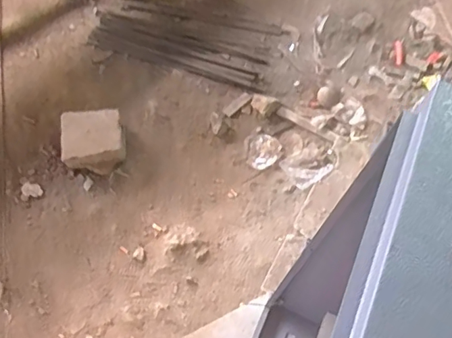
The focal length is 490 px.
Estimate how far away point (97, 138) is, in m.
1.512
